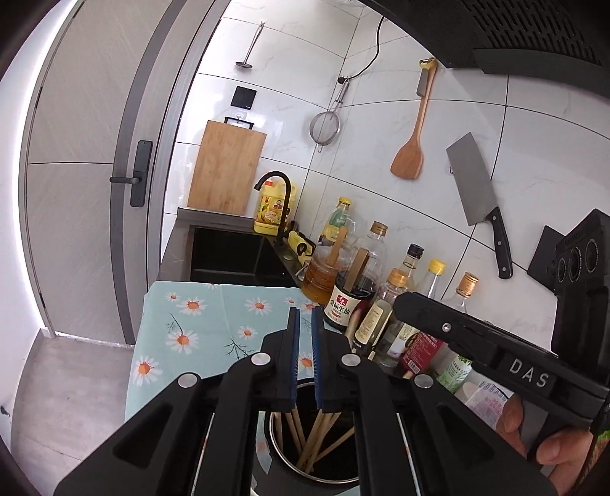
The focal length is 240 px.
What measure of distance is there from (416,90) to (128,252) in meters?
1.268

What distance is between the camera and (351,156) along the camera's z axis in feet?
2.420

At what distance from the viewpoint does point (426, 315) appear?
121 millimetres

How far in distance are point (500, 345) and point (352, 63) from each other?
3.654ft

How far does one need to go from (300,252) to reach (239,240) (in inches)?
10.75

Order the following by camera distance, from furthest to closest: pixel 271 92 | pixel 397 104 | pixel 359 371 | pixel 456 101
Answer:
pixel 271 92 → pixel 397 104 → pixel 456 101 → pixel 359 371

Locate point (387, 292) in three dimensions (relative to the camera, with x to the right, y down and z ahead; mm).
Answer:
(153, 69, 425)

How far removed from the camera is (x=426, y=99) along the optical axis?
0.446m

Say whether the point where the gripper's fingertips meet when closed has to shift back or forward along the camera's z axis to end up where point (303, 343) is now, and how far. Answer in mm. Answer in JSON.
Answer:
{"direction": "forward", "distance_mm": 327}

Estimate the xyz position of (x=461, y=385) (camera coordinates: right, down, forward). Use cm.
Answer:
(28.0, 23.6, 30.9)

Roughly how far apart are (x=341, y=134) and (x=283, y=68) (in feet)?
1.303

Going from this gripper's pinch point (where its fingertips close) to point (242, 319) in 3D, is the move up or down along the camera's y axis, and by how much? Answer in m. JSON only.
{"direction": "down", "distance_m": 0.099}

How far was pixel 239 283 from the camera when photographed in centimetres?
93.8

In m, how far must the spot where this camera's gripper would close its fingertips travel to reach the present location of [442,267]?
0.353

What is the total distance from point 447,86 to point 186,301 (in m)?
0.797

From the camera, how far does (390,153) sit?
0.580 metres

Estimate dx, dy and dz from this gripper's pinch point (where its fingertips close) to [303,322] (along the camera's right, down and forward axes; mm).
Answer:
(-8, 118, 393)

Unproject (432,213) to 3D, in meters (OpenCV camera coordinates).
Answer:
(0.276, -0.092, 0.459)

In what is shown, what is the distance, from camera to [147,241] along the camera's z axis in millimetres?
879

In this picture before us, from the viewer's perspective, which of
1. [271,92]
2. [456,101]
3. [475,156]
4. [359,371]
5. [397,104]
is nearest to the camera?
[359,371]

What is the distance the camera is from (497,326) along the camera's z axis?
0.991ft

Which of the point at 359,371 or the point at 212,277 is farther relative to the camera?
the point at 212,277

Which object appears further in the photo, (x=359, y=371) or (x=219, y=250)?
(x=219, y=250)

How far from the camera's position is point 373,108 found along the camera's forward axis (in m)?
0.644

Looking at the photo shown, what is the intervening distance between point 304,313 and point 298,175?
681mm

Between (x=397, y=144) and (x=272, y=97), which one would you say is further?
(x=272, y=97)

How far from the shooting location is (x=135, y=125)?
0.647 metres
